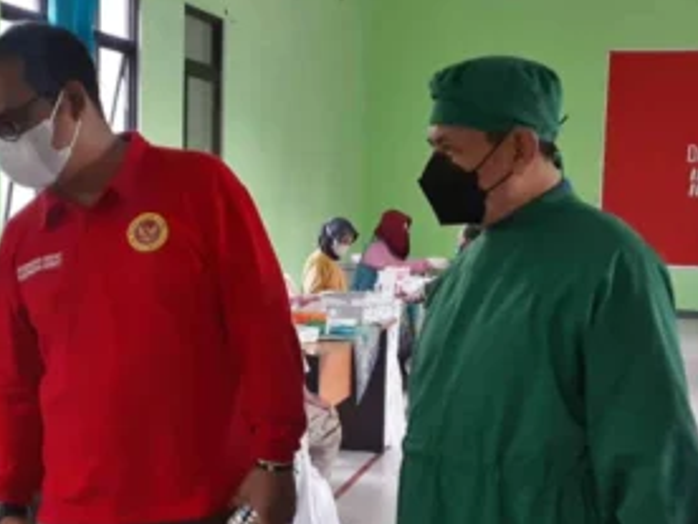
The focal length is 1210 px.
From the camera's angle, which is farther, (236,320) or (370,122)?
(370,122)

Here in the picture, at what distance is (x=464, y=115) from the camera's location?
1.69 meters

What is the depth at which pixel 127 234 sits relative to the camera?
1792 millimetres

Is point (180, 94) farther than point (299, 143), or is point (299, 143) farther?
point (299, 143)

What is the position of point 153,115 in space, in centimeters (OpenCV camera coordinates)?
(-121, -90, 740)

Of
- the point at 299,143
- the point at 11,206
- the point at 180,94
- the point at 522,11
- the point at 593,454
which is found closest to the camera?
the point at 593,454

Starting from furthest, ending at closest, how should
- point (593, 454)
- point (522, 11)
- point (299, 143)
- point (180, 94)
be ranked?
point (522, 11), point (299, 143), point (180, 94), point (593, 454)

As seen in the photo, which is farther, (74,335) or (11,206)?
(11,206)

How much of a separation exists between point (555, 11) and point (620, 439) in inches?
460

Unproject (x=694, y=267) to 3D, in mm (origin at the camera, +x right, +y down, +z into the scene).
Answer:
(3512, 61, 12669)

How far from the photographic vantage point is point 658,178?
41.5 ft

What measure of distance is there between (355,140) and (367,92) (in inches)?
26.7

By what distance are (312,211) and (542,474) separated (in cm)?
972

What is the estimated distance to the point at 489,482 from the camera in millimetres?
1634

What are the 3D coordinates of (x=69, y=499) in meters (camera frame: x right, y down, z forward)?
(-0.42, 0.36, 1.80)

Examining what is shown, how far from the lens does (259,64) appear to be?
31.3ft

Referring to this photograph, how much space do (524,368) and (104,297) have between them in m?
0.63

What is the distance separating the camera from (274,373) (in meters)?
1.80

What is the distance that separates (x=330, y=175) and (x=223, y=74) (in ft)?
10.7

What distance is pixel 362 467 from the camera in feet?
18.9

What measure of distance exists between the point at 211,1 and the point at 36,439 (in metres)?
6.81

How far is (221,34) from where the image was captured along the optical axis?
8722 mm

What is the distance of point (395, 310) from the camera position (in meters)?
6.11
